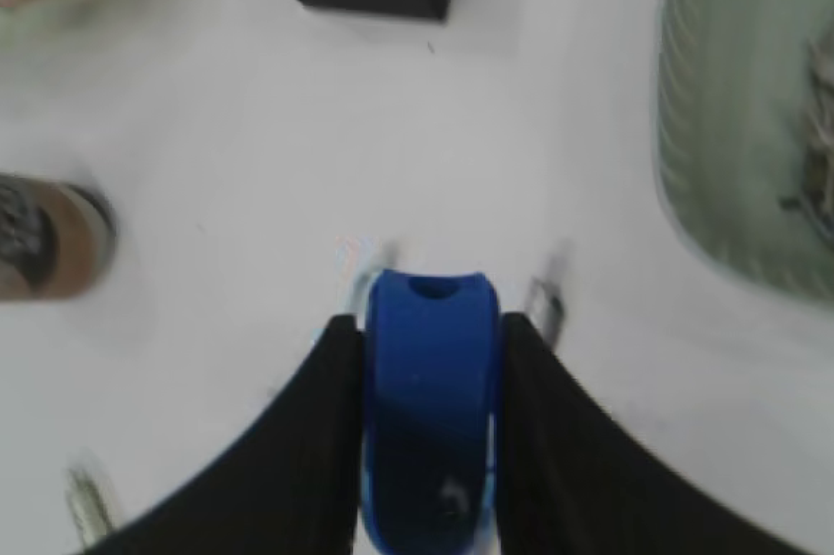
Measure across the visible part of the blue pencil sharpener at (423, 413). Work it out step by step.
Real size ~ 1.9 cm
Opposite edges: (364, 413), (496, 414)
Size in the image = sqrt((496 - 364)**2 + (414 - 413)**2) = 132 px
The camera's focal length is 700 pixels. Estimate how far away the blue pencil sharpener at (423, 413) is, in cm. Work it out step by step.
Distance = focal length * real size / size in the image = 700 * 1.9 / 132 = 10.1 cm
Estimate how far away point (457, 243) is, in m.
0.306
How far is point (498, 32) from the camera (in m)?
0.310
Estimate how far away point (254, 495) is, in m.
0.070
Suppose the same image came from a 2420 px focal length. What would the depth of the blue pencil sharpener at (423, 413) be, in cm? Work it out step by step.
Distance = focal length * real size / size in the image = 2420 * 1.9 / 132 = 34.8 cm
